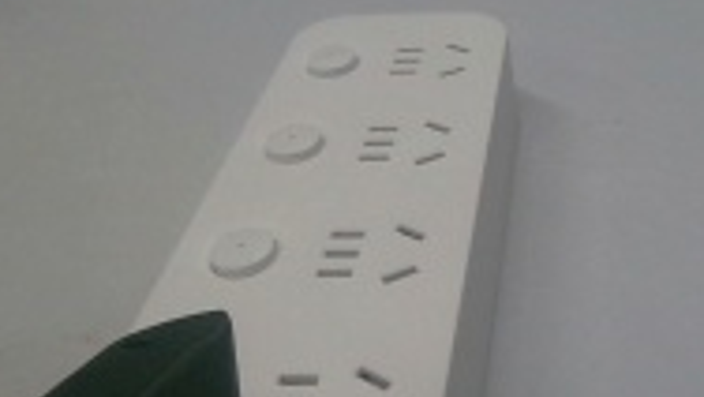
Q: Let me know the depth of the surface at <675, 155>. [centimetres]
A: 24.0 cm
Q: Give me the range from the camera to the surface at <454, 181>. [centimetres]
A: 19.4 cm
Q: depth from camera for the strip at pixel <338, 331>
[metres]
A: 0.163 m
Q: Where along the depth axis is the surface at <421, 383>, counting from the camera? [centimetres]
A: 14.8 cm
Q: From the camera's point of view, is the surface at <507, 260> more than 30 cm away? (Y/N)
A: N
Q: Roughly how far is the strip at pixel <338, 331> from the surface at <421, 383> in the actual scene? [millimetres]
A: 22 mm
